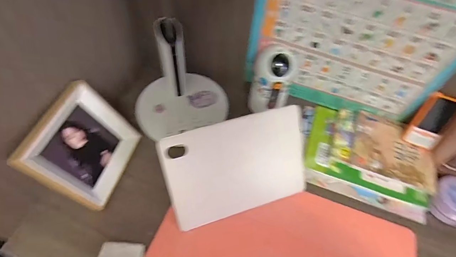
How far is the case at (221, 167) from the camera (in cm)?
51.8
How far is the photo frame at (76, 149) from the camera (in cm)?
52.4
